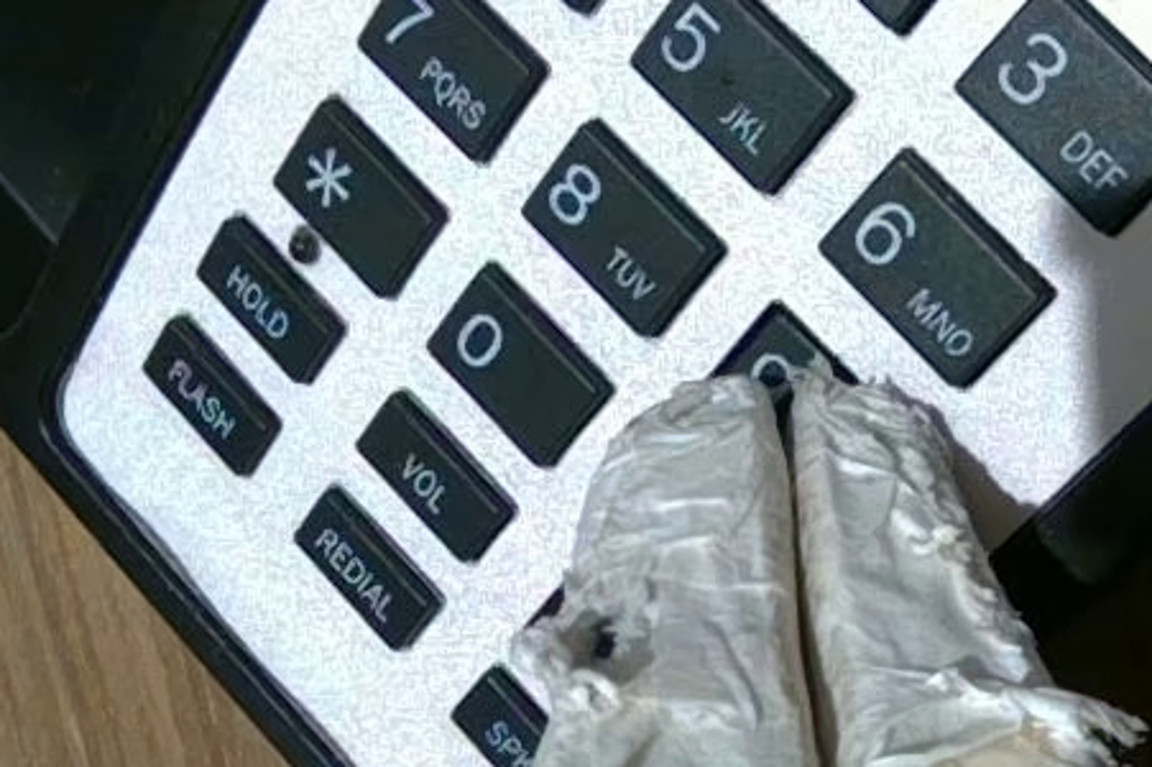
1. Distance of the grey keys near x=685, y=65 from the lens, in inches? Leave out the unit.
4.7
2. Give the true size of the grey keys near x=685, y=65 along its longest axis. Give it in inches. Leave out the unit.
0.6
